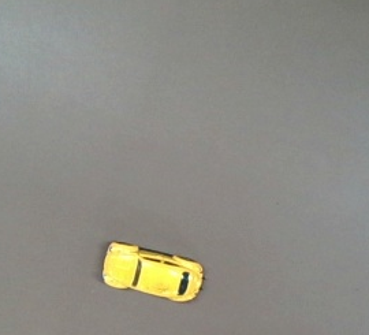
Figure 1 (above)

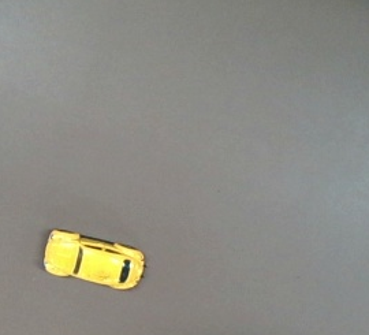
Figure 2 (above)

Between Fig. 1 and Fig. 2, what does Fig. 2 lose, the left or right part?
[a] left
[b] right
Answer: a
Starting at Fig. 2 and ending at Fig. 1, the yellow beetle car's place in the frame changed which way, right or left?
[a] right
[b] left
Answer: a
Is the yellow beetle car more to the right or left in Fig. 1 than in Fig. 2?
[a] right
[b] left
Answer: a
